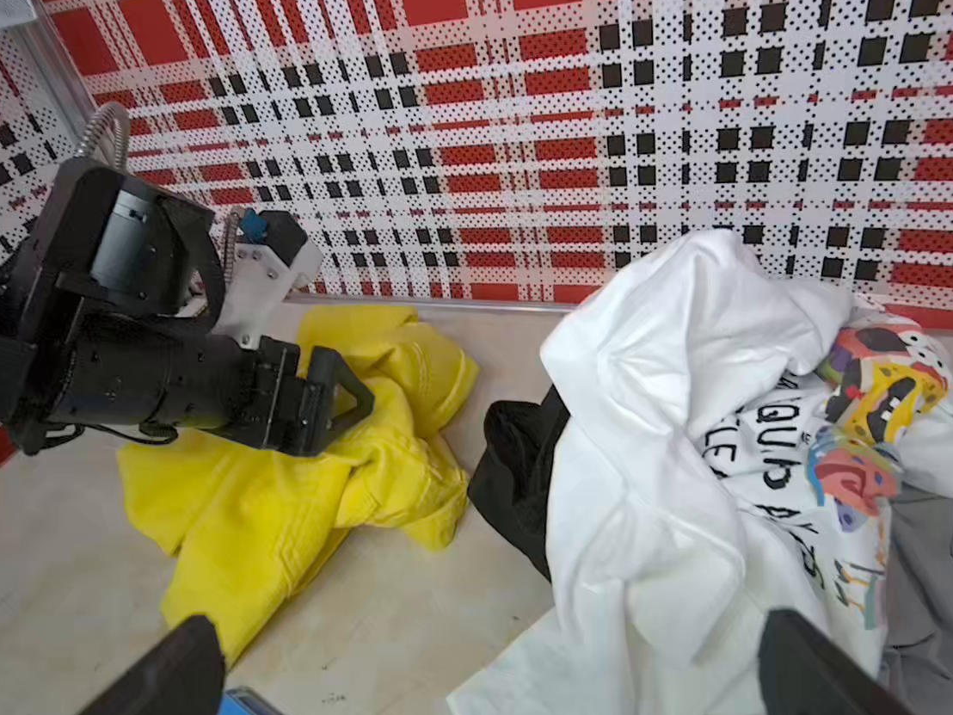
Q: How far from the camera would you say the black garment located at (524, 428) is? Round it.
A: 16 in
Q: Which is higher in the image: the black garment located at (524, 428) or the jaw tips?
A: the black garment located at (524, 428)
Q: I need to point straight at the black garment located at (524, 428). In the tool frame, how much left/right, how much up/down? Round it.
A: right 1 in; down 7 in
